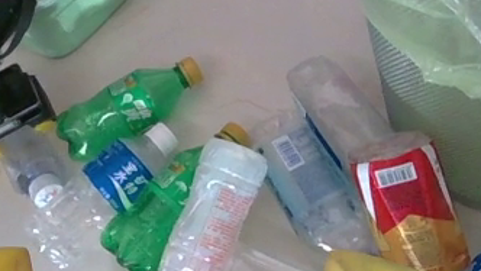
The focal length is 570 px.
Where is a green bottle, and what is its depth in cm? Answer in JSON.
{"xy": [141, 100], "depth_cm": 57.4}
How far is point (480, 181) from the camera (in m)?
0.411
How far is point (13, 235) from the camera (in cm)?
58.9
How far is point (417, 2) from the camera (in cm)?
27.5
